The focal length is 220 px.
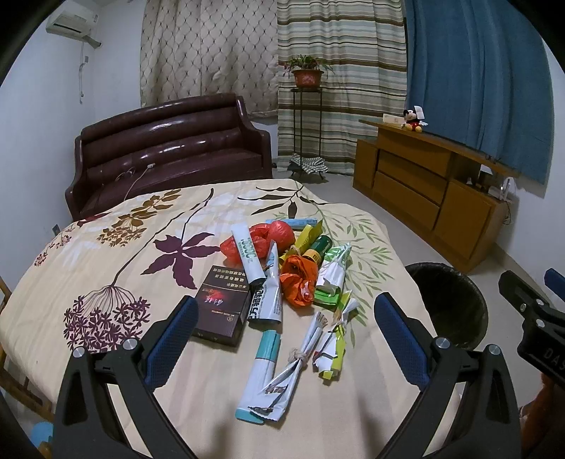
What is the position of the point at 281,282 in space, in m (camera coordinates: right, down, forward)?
(-0.005, 0.047, 0.225)

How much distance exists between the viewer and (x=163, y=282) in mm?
250

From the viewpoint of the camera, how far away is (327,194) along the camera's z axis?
1.90 metres

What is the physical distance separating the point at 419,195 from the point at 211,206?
1.35 meters

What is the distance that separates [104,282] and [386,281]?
39.9 centimetres

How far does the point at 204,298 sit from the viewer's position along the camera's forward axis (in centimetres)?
20.9

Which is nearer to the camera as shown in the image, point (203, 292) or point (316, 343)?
point (316, 343)

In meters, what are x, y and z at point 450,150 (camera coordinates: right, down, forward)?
(0.926, -0.487, 0.885)

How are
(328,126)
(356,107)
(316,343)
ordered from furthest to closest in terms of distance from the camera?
(328,126), (356,107), (316,343)

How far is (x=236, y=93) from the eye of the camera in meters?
2.01

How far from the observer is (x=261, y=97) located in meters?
2.08

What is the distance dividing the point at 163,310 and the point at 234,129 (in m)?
2.29

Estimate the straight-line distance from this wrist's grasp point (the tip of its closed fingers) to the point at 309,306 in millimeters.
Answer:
108

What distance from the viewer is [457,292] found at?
14.95 inches

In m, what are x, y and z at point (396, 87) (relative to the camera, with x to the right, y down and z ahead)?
(1.104, -1.495, 1.570)

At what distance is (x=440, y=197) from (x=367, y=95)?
4.424 feet

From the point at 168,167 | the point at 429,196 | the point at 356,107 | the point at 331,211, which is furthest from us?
the point at 356,107

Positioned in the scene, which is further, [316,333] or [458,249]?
[458,249]

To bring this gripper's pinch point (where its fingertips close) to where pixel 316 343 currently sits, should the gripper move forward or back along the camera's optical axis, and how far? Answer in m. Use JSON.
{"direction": "forward", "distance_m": 0.058}

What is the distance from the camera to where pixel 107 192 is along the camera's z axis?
50.25 inches

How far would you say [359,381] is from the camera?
0.15m

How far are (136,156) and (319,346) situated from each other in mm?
2205

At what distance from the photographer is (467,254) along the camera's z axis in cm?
95.2

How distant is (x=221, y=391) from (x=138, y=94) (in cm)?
279.1

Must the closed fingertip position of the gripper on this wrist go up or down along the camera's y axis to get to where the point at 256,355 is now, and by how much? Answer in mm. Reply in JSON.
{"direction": "down", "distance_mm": 71}

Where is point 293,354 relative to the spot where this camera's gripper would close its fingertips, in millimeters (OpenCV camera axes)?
(7, 72, 48)

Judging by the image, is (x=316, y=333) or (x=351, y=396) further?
(x=316, y=333)
